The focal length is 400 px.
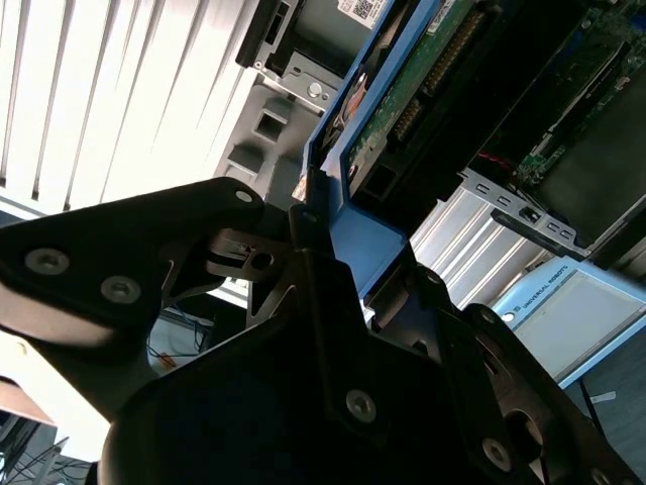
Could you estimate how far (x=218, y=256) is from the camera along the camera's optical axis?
0.345 ft

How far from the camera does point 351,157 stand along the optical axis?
151 mm

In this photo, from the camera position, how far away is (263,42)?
267 millimetres

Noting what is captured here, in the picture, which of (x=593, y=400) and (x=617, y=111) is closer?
(x=617, y=111)

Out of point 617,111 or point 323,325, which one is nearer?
point 323,325

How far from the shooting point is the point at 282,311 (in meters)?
0.094

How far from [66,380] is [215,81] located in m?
0.430

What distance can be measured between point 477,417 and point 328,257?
0.046 meters

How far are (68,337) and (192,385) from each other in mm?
23

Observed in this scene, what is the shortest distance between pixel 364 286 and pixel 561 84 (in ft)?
1.205

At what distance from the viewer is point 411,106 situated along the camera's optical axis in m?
0.119

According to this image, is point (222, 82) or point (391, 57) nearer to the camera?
point (391, 57)

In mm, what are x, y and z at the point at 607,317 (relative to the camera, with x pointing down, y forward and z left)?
(113, 576, -416)

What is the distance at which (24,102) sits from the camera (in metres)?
0.449

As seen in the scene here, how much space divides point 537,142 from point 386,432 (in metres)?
0.395

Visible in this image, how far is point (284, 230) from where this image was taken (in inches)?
4.42

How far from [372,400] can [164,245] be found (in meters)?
0.052

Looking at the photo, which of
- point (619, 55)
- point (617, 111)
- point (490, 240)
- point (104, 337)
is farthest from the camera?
point (490, 240)

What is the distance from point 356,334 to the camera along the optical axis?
0.260ft

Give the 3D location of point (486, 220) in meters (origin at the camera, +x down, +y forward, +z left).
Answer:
(-0.026, 0.527, -0.217)

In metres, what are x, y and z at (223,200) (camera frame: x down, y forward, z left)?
(-0.010, 0.102, 0.025)

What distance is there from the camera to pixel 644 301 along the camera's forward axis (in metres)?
0.557

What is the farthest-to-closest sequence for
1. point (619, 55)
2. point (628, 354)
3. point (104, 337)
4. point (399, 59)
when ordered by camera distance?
point (628, 354) → point (619, 55) → point (399, 59) → point (104, 337)
